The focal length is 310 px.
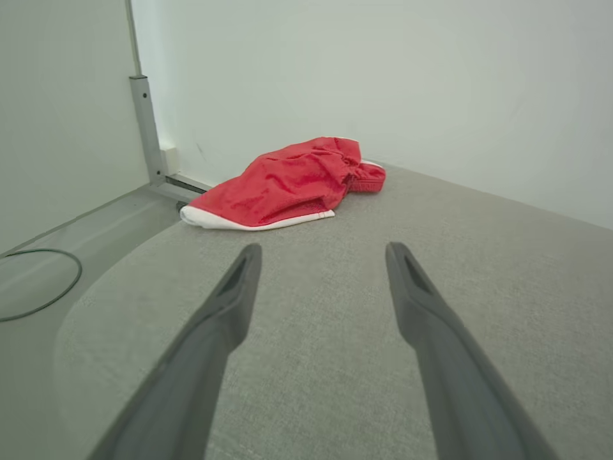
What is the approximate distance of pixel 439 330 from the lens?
0.072m

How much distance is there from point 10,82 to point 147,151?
0.338 meters

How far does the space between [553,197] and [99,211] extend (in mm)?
1124

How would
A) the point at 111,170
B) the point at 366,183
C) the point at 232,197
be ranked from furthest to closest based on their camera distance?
the point at 111,170, the point at 366,183, the point at 232,197

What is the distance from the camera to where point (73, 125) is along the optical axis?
0.724m

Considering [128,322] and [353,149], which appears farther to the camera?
[353,149]

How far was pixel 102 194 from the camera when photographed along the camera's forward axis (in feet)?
2.742

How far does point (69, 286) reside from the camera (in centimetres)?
73.3

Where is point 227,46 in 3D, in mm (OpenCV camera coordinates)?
(-192, -444, 769)

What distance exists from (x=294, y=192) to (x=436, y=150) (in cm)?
42.6

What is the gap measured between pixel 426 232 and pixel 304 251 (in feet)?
0.475

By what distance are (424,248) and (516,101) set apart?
1.423 ft

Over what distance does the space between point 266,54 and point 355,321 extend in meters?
0.693

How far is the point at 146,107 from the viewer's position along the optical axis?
33.58 inches

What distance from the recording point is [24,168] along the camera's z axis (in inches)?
25.93

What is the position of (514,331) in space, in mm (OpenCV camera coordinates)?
(175, 85, 245)

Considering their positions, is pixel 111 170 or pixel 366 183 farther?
pixel 111 170

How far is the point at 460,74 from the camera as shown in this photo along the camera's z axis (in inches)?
22.79

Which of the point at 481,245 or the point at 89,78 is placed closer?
the point at 481,245

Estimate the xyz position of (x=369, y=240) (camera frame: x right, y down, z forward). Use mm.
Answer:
(68, 11, 334)

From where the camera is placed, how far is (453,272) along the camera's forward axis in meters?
0.298

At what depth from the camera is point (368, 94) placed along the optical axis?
0.669m

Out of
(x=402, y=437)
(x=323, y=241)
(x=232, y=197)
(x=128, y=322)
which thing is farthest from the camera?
(x=232, y=197)
